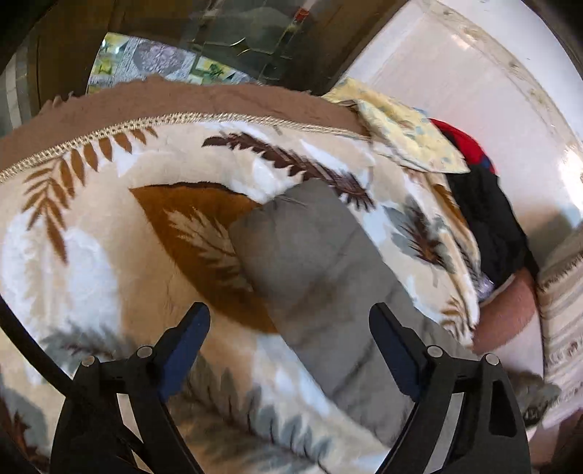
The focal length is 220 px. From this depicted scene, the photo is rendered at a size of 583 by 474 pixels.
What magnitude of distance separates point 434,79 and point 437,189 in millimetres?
470

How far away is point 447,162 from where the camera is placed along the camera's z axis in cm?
38.3

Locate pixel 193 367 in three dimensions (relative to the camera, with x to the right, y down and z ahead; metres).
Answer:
(-0.060, 0.076, 0.114)

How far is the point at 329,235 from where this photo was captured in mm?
189

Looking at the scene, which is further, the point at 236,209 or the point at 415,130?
the point at 415,130

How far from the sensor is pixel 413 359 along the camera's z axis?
65 mm

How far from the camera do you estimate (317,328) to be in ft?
0.505

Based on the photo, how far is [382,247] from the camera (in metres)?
0.266

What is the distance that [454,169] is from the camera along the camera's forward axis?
381mm

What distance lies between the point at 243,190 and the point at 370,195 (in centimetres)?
18.8

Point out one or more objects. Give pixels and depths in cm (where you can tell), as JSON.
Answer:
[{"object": "white headboard", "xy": [455, 73]}, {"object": "blanket", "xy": [91, 255]}, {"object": "yellow floral cloth", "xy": [400, 131], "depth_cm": 38.6}]

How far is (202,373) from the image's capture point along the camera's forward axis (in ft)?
0.378

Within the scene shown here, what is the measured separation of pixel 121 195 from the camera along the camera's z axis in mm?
128

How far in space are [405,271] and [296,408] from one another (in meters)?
0.219

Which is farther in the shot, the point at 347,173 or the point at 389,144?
the point at 389,144

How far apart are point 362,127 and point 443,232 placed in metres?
0.246

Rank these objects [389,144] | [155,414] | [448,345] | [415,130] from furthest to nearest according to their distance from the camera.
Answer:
[415,130] > [389,144] > [448,345] > [155,414]

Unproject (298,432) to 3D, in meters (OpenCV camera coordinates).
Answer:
(0.006, 0.140, 0.123)
